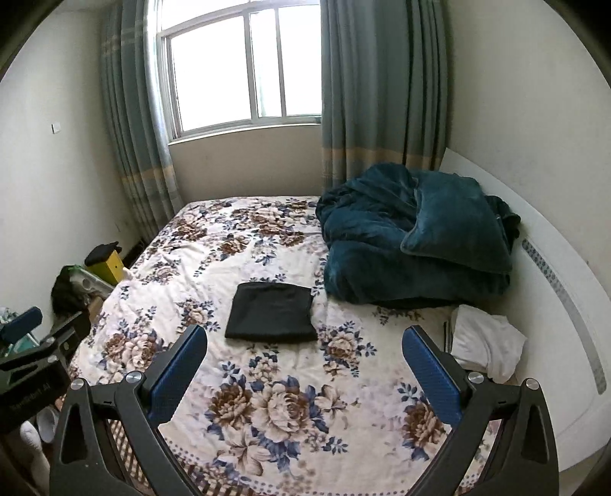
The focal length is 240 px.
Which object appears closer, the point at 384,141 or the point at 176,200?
the point at 384,141

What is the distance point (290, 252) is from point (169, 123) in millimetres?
1767

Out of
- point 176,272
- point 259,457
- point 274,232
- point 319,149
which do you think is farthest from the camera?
point 319,149

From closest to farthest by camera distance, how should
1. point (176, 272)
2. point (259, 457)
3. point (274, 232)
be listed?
point (259, 457)
point (176, 272)
point (274, 232)

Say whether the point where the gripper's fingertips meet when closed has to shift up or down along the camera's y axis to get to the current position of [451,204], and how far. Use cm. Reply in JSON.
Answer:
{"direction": "up", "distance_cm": 22.9}

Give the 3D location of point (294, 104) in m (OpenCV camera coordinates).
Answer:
(-0.085, -1.243, 1.622)

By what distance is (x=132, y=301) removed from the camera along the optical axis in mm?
873

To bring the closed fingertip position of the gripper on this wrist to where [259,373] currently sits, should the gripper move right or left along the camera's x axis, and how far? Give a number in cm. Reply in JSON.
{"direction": "left", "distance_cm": 14.4}

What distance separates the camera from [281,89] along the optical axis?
1.533 metres

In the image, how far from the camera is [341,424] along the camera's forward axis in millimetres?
521

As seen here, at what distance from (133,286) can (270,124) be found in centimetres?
150.0

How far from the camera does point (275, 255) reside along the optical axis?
1108 mm

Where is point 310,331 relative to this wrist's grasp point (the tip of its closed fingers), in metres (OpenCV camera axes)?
(0.015, 0.213, 0.639)

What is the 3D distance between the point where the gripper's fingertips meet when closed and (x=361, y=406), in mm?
602

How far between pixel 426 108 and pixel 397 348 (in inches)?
58.66

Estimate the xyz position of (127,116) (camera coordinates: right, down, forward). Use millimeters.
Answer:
(-1543, -1220, 1319)

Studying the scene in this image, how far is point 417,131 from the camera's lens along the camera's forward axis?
1.324 meters

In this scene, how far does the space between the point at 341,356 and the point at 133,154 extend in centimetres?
228.8

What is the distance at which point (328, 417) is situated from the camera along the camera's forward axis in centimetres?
54.0

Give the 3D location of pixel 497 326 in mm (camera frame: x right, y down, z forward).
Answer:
(635, 229, 561)

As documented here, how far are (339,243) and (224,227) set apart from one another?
750 mm

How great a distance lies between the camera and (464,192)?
0.789m

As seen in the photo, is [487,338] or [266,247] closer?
[487,338]

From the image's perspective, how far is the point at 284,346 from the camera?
2.409ft

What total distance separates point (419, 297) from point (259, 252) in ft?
2.462

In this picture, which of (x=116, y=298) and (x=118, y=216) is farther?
(x=118, y=216)

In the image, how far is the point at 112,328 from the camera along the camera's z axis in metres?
0.745
